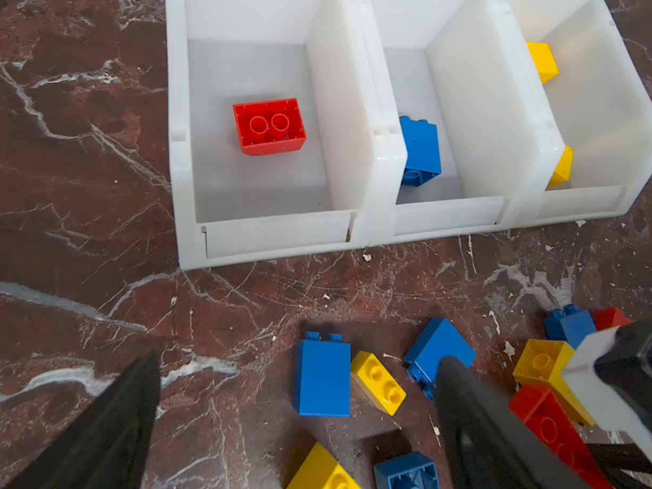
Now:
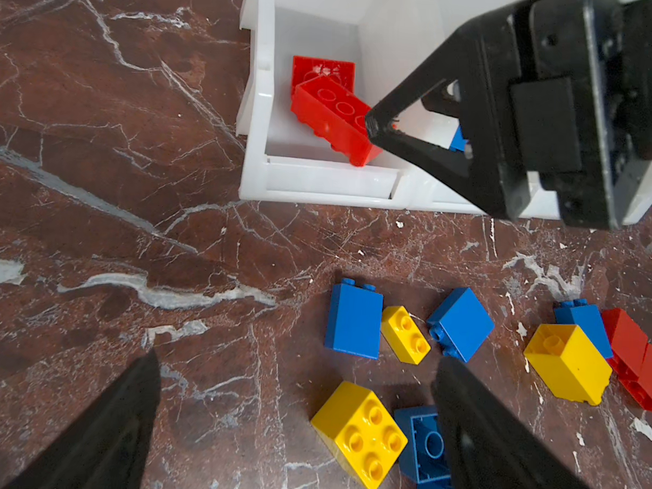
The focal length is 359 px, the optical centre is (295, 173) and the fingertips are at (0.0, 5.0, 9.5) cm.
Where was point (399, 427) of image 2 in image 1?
out of view
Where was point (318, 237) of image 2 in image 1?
[279, 289]
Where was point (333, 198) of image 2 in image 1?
[284, 251]
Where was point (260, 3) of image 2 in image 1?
[172, 63]
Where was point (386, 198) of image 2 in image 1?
[343, 241]
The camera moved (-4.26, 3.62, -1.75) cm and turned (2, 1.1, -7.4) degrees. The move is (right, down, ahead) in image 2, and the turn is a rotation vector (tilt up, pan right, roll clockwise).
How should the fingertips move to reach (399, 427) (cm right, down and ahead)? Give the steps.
Same point in image 1: out of view, so can't triangulate
Depth by eye: about 22.6 cm
Right of the camera: about 6.6 cm
Down from the camera: about 15.0 cm
From the fingertips = (right, down, depth) - fingertips = (6.6, 15.0, 22.6) - (0.0, 5.0, 9.5) = (6.6, 10.0, 13.1) cm
Would closing now pinch that exact spot? no
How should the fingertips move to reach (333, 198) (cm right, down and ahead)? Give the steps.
Same point in image 1: (284, 251)
Lens distortion: small
Without the rotation = (284, 251) rotated by (-2, -1.1, 7.4) degrees = (266, 262)
Shift in x = 266 - 333 = -67 px
Pixels from centre = 266 - 295 = -29 px
Depth = (focal length * move right - pixels from centre * move ahead) / shift = (359 * (-4.26) - (-29) * (-1.75)) / (-67) = (-1529.34 - 50.75) / (-67) = -1580.09 / (-67) = 23.6 cm
Right of the camera = (x - centre x) * depth / focal length = (333 - 295) * 23.6 / 359 = 2.5 cm
Down from the camera = (y - centre y) * depth / focal length = (198 - 173) * 23.6 / 359 = 1.6 cm
From the fingertips = (right, down, depth) - fingertips = (2.5, 1.6, 23.6) - (0.0, 5.0, 9.5) = (2.5, -3.4, 14.1) cm
Would closing now pinch that exact spot? no
